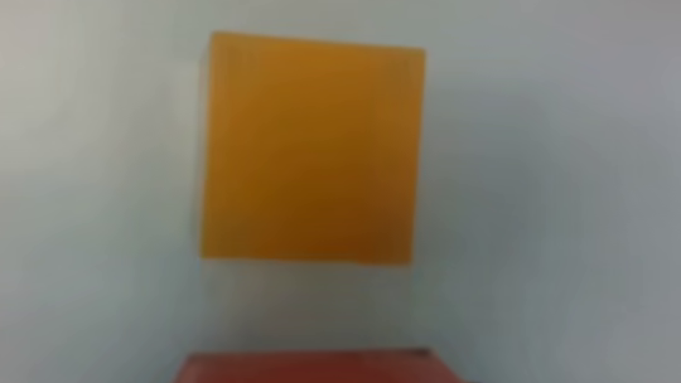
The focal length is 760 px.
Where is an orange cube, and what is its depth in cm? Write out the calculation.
Location: (315, 121)
Opposite edges: (306, 260), (318, 41)
Span in pixels = √((318 − 306)² + (260 − 41)²) = 219 px
Physical span ≈ 4.0 cm
Depth = focal length × physical span ÷ span in pixels = 760 × 4.0 ÷ 219 = 13.9 cm
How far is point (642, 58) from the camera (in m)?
0.189
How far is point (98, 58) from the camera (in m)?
0.165
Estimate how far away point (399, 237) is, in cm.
14.5
